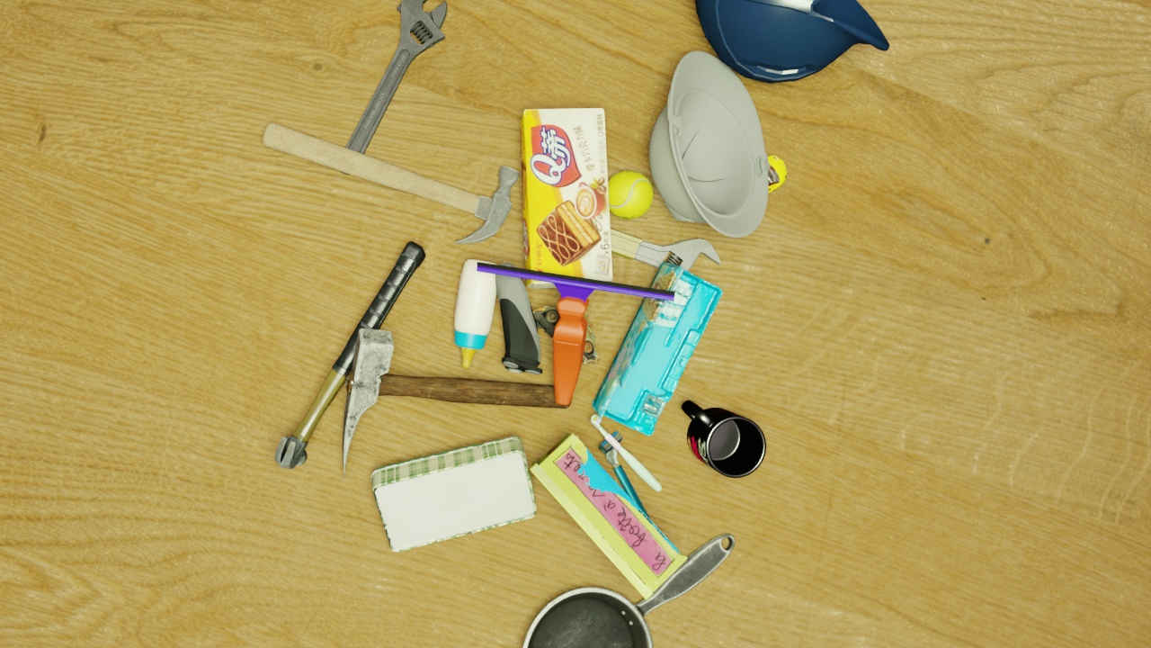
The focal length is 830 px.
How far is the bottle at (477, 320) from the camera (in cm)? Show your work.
Opposite edges: (478, 261), (462, 364)
Actual size across the view ≈ 13.9 cm
Apparent size = √((478 - 462)² + (364 - 261)²) = 104 px
Depth = focal length × actual size / apparent size = 830 × 13.9 / 104 = 110.9 cm
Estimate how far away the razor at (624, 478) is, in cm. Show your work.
Opposite edges: (618, 432), (649, 520)
Actual size across the view ≈ 13.1 cm
Apparent size = √((649 - 618)² + (520 - 432)²) = 93 px
Depth = focal length × actual size / apparent size = 830 × 13.1 / 93 = 116.9 cm
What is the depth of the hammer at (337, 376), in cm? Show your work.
Opposite edges: (415, 242), (282, 467)
Actual size across the view ≈ 33.8 cm
Apparent size = √((415 - 282)² + (467 - 242)²) = 261 px
Depth = focal length × actual size / apparent size = 830 × 33.8 / 261 = 107.5 cm
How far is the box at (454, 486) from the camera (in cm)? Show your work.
Opposite edges: (379, 512), (529, 475)
Actual size across the view ≈ 20.6 cm
Apparent size = √((529 - 379)² + (512 - 475)²) = 154 px
Depth = focal length × actual size / apparent size = 830 × 20.6 / 154 = 111.0 cm
